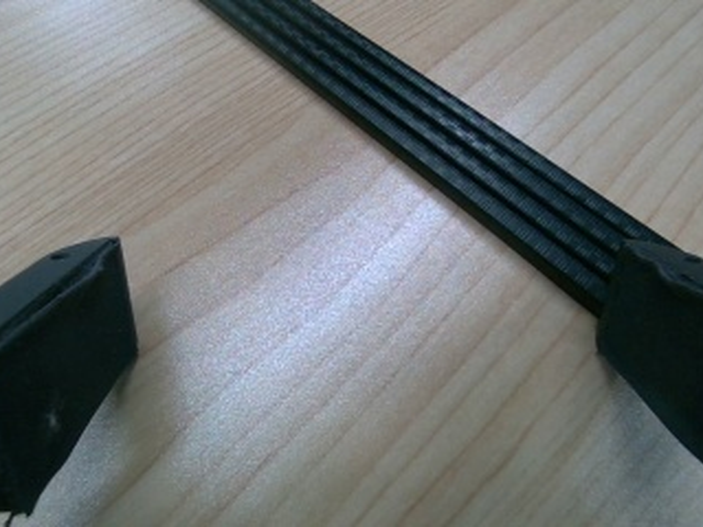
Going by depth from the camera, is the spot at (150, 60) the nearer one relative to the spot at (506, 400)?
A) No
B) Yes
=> A
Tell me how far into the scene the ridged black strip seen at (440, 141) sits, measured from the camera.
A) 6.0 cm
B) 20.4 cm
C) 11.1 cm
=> C
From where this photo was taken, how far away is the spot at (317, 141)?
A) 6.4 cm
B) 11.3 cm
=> B
